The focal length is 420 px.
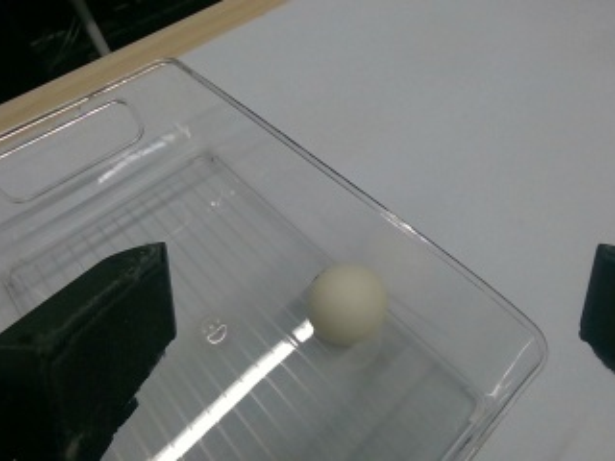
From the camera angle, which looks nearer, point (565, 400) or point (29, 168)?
point (565, 400)

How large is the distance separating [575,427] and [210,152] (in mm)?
295

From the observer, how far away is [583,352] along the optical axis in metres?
0.212

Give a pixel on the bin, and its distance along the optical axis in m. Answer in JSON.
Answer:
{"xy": [62, 152], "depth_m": 0.337}

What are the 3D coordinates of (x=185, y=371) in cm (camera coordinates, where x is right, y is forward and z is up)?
(-6.6, 23.2, -7.7)

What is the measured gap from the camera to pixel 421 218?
0.902 feet

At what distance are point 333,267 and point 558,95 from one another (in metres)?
0.263

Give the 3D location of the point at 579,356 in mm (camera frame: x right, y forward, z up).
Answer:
(145, 211, -67)

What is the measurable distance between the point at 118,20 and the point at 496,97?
6.318 ft

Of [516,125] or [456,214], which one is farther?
[516,125]

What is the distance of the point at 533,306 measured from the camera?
0.755 feet

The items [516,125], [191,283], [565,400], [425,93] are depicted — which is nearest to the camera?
[565,400]

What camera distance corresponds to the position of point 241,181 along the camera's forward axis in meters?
0.311

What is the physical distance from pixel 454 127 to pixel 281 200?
150 millimetres

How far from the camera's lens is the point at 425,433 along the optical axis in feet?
0.652

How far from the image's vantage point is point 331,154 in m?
0.321

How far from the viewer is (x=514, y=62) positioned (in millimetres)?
366

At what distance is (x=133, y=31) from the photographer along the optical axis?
5.879 ft

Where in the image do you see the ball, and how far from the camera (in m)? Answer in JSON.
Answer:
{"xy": [346, 306], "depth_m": 0.205}
